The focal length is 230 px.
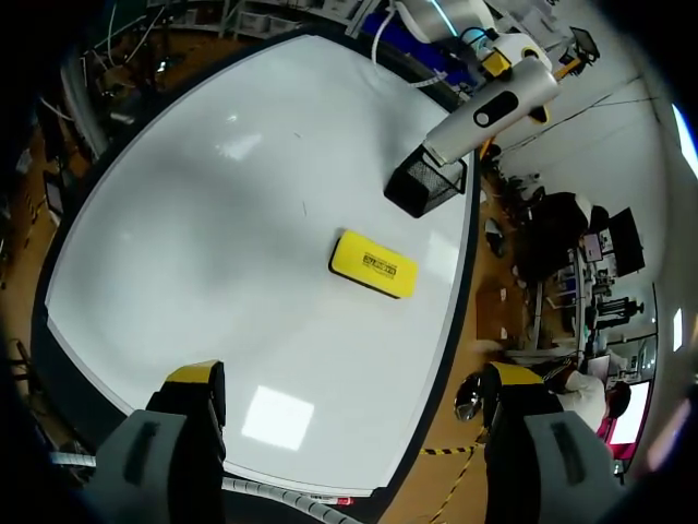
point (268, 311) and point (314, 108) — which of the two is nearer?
point (268, 311)

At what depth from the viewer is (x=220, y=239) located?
22.9 cm

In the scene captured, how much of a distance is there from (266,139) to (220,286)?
214 mm

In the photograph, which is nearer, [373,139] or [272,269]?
[272,269]

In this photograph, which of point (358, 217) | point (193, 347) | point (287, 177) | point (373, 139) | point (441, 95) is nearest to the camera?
point (193, 347)

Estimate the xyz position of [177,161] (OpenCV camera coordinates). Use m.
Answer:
(-0.239, -0.143, 0.217)

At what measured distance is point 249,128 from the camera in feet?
0.886

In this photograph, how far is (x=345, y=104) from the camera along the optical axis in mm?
359

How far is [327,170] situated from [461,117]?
19.5 centimetres

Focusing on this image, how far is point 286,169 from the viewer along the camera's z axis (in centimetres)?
28.1

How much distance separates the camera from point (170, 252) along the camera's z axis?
199 millimetres

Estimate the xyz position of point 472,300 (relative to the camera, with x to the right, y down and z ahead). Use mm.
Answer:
(855, 243, 1499)

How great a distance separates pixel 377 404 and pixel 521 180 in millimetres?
3095

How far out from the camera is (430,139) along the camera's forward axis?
23.4 cm

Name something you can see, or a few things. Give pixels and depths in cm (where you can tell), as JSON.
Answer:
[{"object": "eraser", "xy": [374, 263], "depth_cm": 27.2}, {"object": "holder", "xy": [424, 183]}]

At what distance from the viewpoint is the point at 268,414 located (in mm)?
206

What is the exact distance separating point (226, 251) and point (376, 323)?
0.201 metres

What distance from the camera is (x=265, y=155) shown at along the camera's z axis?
0.272m
